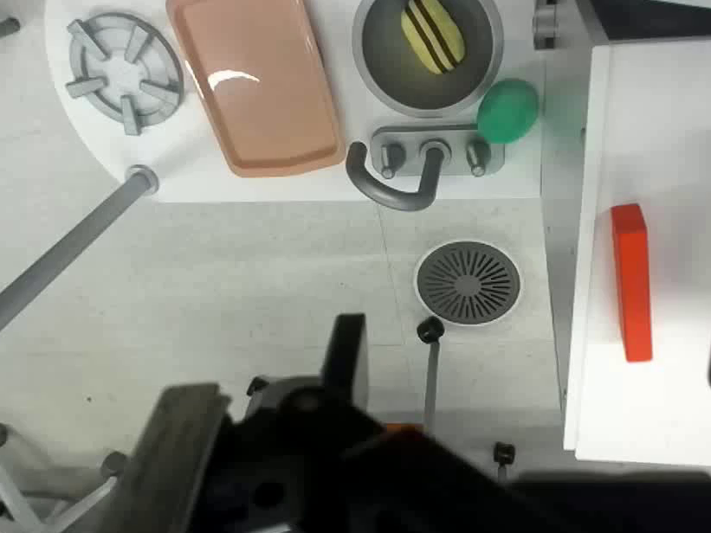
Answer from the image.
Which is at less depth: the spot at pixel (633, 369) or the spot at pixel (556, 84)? The spot at pixel (633, 369).
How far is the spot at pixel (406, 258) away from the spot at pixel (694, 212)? 107.9 cm.
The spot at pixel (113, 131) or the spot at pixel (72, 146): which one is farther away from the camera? The spot at pixel (72, 146).
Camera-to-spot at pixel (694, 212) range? 33.0 cm.
